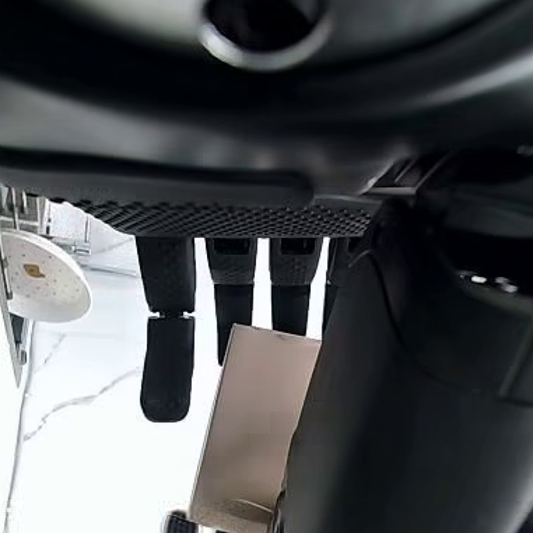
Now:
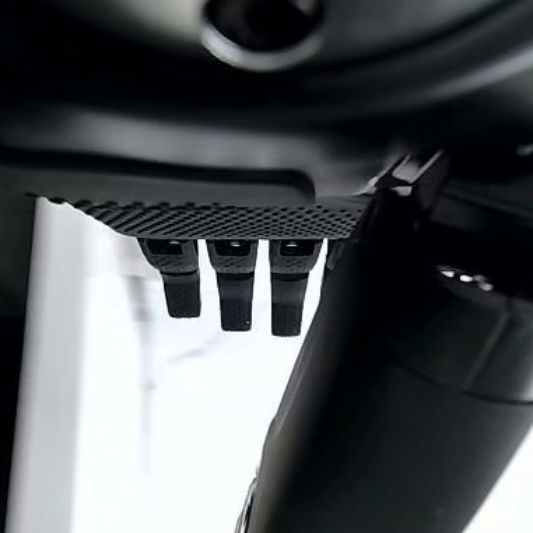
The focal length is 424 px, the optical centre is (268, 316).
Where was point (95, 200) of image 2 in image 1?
on the gripper
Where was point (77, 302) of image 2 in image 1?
out of view
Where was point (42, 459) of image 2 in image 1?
out of view
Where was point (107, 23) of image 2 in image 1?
on the gripper
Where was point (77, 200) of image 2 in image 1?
on the gripper
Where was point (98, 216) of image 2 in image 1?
on the gripper
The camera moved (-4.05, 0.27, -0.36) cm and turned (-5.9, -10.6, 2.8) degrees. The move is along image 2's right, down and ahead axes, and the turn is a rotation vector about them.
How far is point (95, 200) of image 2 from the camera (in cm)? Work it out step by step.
Match in image 1: it moves with the camera, so can't triangulate
Depth by eye ≈ 7.2 cm
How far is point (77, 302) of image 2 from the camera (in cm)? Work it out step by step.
Match in image 1: out of view, so can't triangulate
Depth by eye ≈ 35.4 cm
